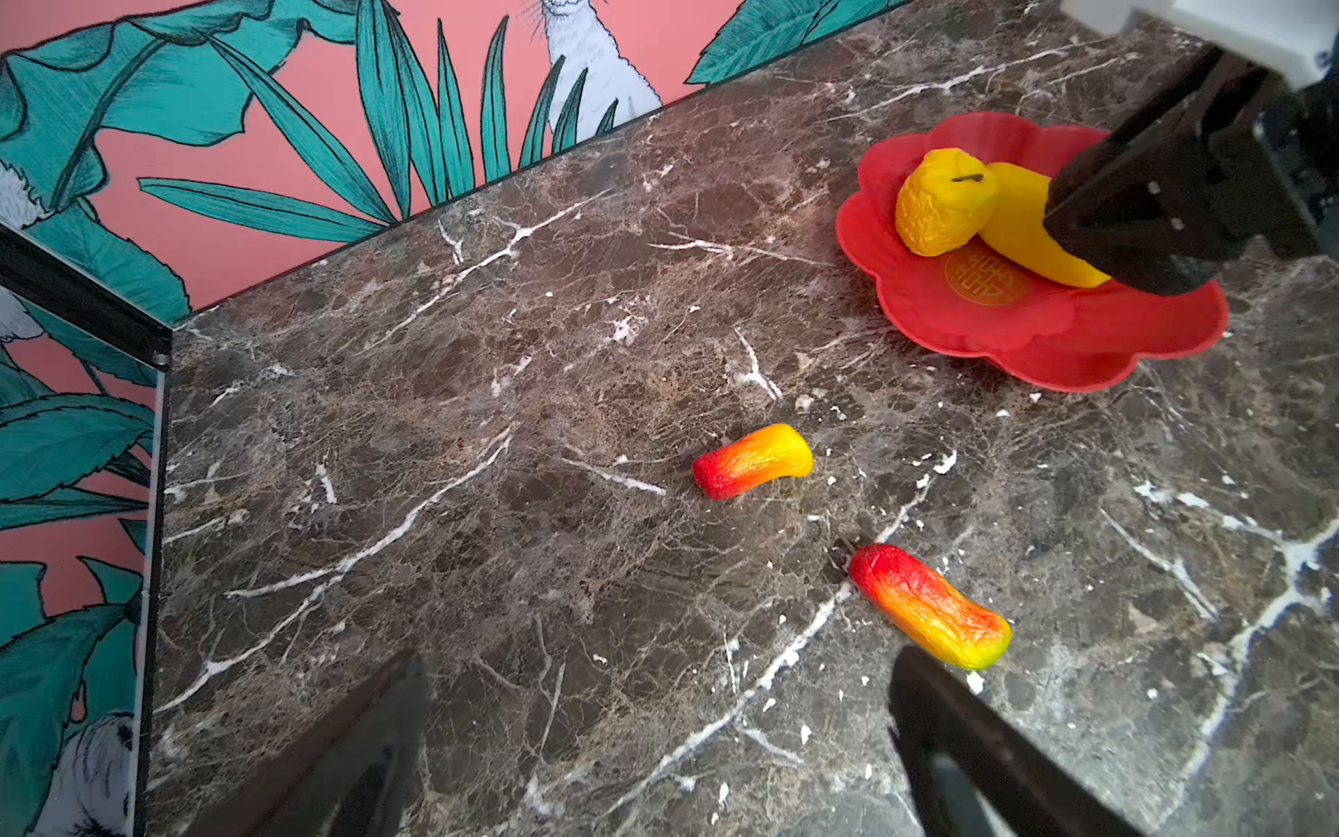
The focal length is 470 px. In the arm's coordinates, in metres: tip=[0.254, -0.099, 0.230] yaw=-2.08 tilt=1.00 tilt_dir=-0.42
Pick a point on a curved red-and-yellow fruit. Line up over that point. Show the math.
Curved red-and-yellow fruit: pixel (950, 626)
Spot straight below the gripper: (698, 690)
Gap right in the image ≈ 0.140 m
Gap up in the image ≈ 0.028 m
Image right, in the arm's axes = (cos(yaw), sin(yaw)) = (cos(-2.08), sin(-2.08)) = (-0.487, -0.873)
Image up, in the arm's axes = (-sin(yaw), cos(yaw)) = (0.873, -0.487)
Move = gap right × image right + gap up × image up = 0.140 × (-0.487, -0.873) + 0.028 × (0.873, -0.487) = (-0.044, -0.136) m
New position = tip + move = (0.254, -0.099) + (-0.044, -0.136) = (0.210, -0.235) m
Length of the move = √((-0.044)² + (-0.136)²) = 0.143 m
Lined up already (within 0.02 m)? 0.143 ≥ 0.02, so no
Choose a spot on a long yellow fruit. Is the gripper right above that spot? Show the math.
Long yellow fruit: pixel (1015, 234)
Spot straight below the gripper: (698, 690)
Gap right in the image ≈ 0.261 m
Gap up in the image ≈ 0.284 m
Image right, in the arm's axes = (cos(yaw), sin(yaw)) = (cos(-2.08), sin(-2.08)) = (-0.487, -0.873)
Image up, in the arm's axes = (-sin(yaw), cos(yaw)) = (0.873, -0.487)
Move = gap right × image right + gap up × image up = 0.261 × (-0.487, -0.873) + 0.284 × (0.873, -0.487) = (0.121, -0.366) m
New position = tip + move = (0.254, -0.099) + (0.121, -0.366) = (0.375, -0.465) m
Length of the move = √(0.121² + (-0.366)²) = 0.385 m
Lined up (within 0.02 m)? 0.385 ≥ 0.02, so no
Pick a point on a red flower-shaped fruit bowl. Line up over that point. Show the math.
Red flower-shaped fruit bowl: pixel (1067, 338)
Spot straight below the gripper: (698, 690)
Gap right in the image ≈ 0.289 m
Gap up in the image ≈ 0.214 m
Image right, in the arm's axes = (cos(yaw), sin(yaw)) = (cos(-2.08), sin(-2.08)) = (-0.487, -0.873)
Image up, in the arm's axes = (-sin(yaw), cos(yaw)) = (0.873, -0.487)
Move = gap right × image right + gap up × image up = 0.289 × (-0.487, -0.873) + 0.214 × (0.873, -0.487) = (0.046, -0.357) m
New position = tip + move = (0.254, -0.099) + (0.046, -0.357) = (0.300, -0.456) m
Length of the move = √(0.046² + (-0.357)²) = 0.360 m
Lined up already (within 0.02 m)? 0.360 ≥ 0.02, so no
